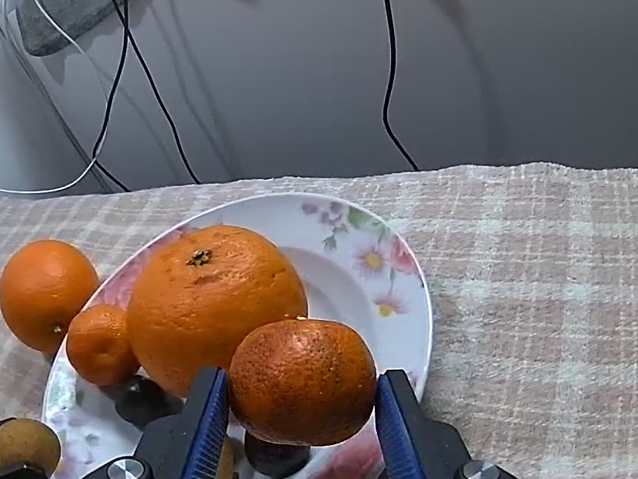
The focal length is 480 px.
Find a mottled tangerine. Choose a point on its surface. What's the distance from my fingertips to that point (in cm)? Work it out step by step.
Where the fingertips would meet: at (301, 392), depth: about 12.9 cm
Mottled tangerine: at (303, 381), depth: about 10.7 cm
Ahead = object depth - fingertip depth = 10.7 - 12.9 = -2.2 cm
Right of the fingertips: about 0.0 cm
Down from the fingertips: about -0.9 cm
Straight-line distance = sqrt(ahead^2 + right^2 + down^2) = sqrt((-2.2)^2 + 0.0^2 + (-0.9)^2) = 2.4 cm
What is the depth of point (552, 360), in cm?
16.4
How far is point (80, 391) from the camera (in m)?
0.205
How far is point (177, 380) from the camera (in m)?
0.173
